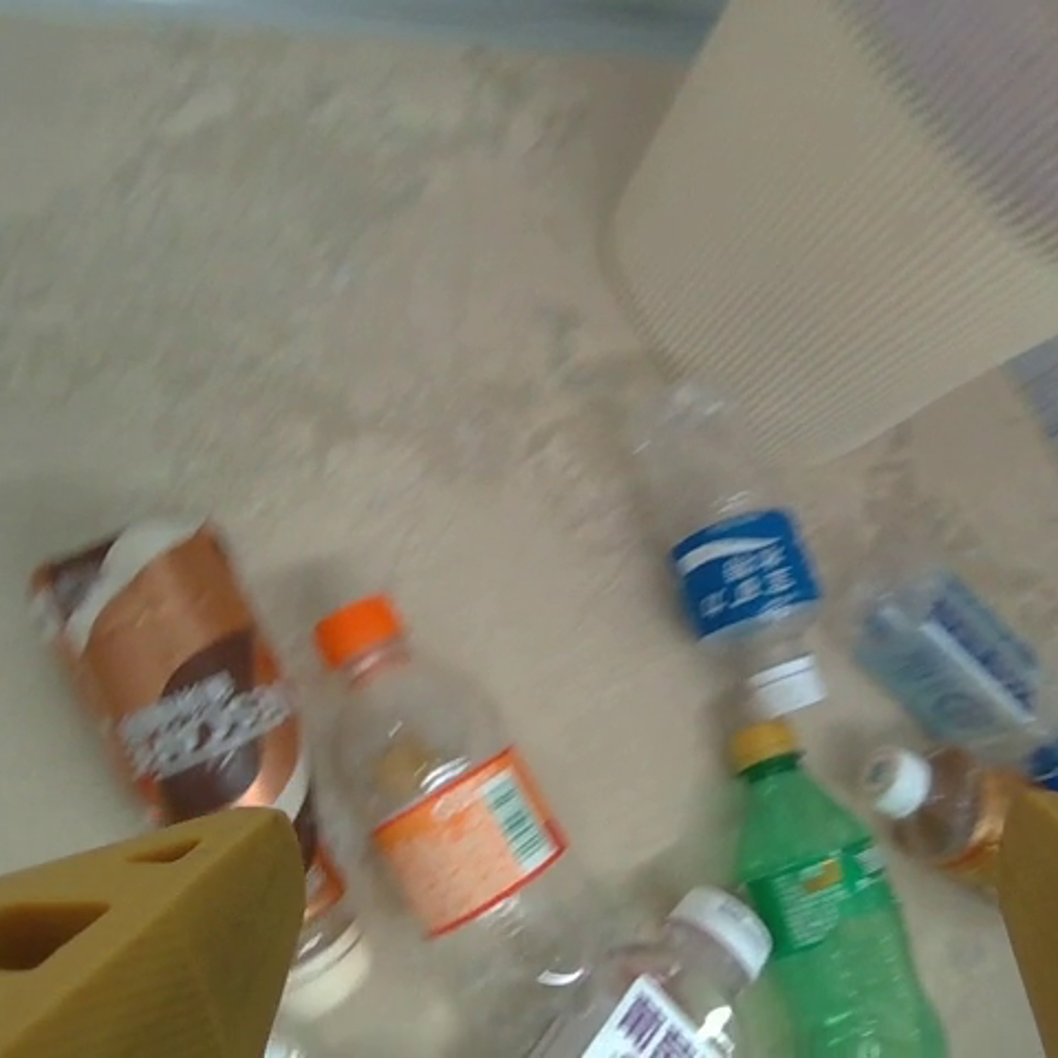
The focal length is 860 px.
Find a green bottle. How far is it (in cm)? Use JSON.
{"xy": [812, 880], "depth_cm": 34.2}
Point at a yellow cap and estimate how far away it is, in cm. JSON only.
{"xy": [768, 739], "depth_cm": 38.5}
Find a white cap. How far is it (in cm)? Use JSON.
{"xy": [710, 909], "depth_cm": 33.5}
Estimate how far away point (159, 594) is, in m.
0.259
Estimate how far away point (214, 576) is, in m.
0.275
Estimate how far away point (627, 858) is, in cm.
36.4
